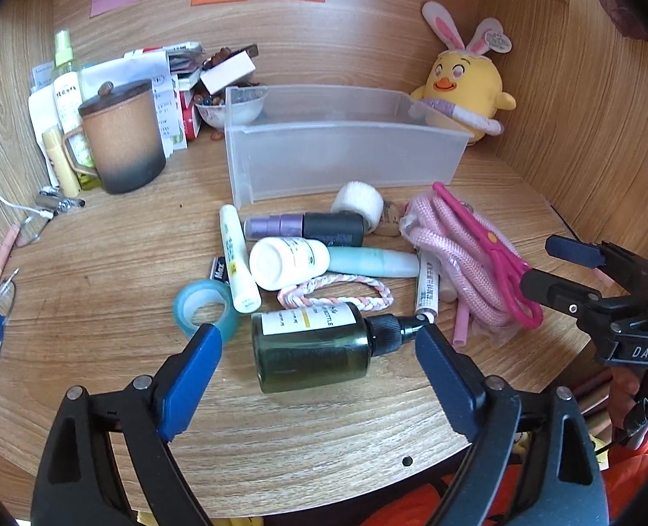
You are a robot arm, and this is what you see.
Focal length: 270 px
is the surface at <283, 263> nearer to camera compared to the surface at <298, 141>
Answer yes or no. Yes
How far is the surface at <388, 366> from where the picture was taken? Roughly 14.7 centimetres
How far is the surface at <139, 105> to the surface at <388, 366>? Roughly 31.0 centimetres
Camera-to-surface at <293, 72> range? Roughly 36.2 centimetres
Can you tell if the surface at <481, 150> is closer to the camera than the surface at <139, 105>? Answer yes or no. No
